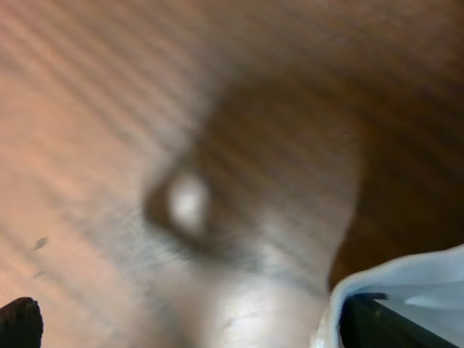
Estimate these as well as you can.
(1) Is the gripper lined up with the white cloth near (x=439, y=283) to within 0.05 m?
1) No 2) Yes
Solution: 1) No
